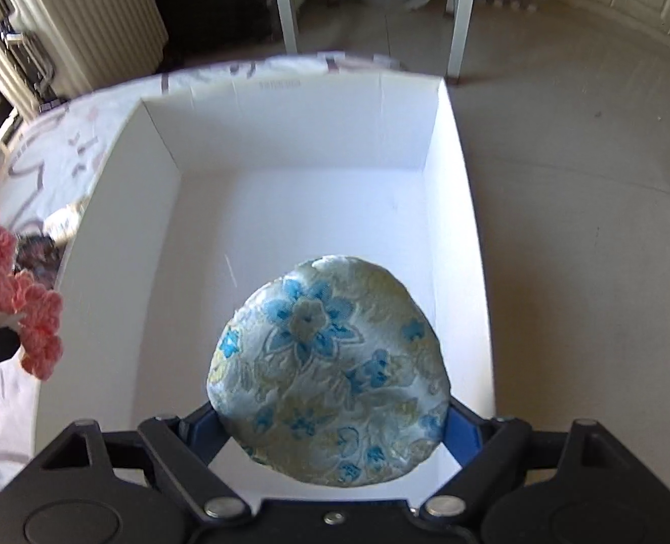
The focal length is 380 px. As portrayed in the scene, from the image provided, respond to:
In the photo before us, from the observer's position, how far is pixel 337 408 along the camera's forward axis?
0.11 metres

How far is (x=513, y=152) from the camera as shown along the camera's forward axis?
59.2cm

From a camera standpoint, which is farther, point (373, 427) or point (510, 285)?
point (510, 285)

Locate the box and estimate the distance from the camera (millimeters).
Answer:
[290, 123], 315 millimeters

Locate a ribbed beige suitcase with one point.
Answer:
(61, 21)

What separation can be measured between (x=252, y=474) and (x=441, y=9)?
3.733 feet

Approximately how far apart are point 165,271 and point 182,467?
0.30 m

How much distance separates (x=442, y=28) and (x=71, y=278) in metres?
0.98

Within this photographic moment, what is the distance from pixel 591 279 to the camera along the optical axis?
0.48 meters

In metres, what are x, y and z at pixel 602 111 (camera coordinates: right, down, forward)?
(0.614, -0.389, 0.654)

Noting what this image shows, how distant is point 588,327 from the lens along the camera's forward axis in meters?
0.45

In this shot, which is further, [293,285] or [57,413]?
[57,413]

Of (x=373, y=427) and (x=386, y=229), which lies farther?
(x=386, y=229)

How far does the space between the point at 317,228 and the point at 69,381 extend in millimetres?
240

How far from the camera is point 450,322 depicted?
0.25 metres

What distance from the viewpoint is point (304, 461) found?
0.11 metres

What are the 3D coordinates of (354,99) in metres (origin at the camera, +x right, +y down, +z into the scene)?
(0.016, -0.144, 0.292)

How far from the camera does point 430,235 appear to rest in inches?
12.99

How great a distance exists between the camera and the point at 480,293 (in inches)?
7.17
